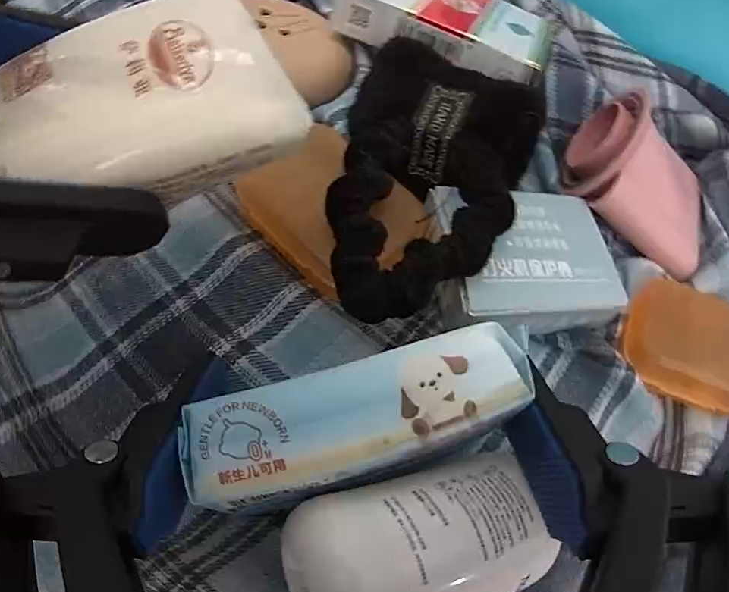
Quick one: depth of pixel (x=315, y=186)? Answer: Looks like 5.6 in.
So how far is pixel (x=42, y=17) from pixel (x=352, y=197)? Answer: roughly 3.9 in
Need depth of pixel (x=42, y=17) from the camera. Answer: Its depth is about 3.1 in.
distance from pixel (x=159, y=425) to pixel (x=274, y=69)? Answer: About 3.1 in apart.
In this image, which is closer: pixel (x=352, y=197) or pixel (x=159, y=425)? Answer: Pixel (x=159, y=425) is in front.
I'm trying to tell which is farther from the camera, pixel (x=274, y=69) or pixel (x=629, y=358). Answer: It would be pixel (x=629, y=358).
